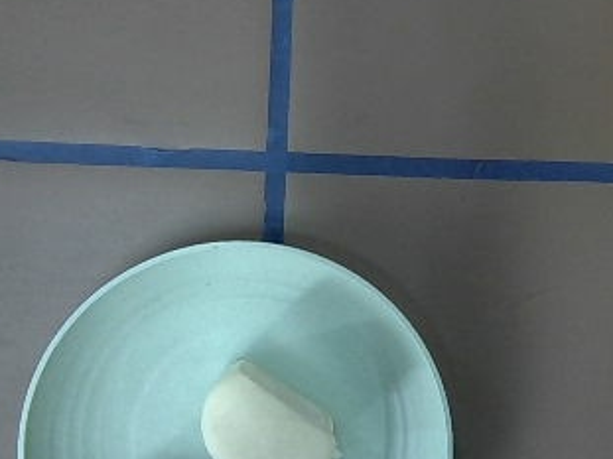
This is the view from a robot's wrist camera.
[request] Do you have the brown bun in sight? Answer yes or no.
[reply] no
